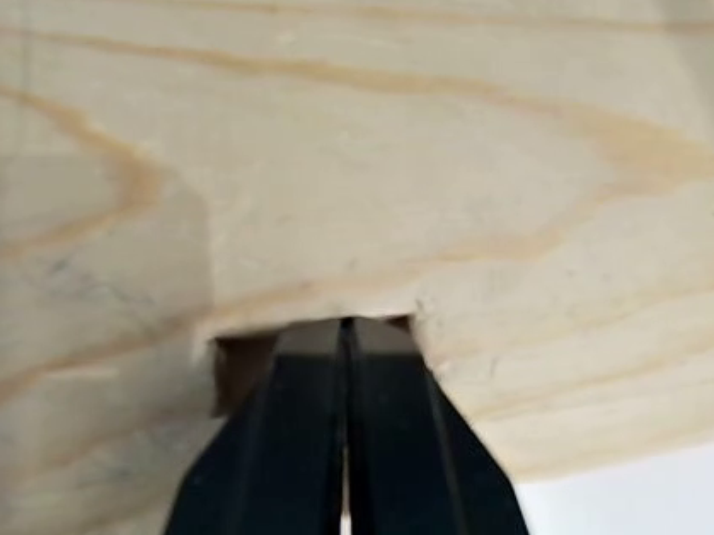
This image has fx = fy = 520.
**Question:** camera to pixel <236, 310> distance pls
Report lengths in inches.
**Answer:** 3.8 inches

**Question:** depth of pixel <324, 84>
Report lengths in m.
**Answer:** 0.120 meters

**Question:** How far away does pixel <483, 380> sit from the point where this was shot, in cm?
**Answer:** 10.3 centimeters

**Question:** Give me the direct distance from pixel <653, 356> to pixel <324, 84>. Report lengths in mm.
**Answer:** 92 millimeters

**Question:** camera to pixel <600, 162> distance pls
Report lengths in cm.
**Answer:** 12.5 centimeters

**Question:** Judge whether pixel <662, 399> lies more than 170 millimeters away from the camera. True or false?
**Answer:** false

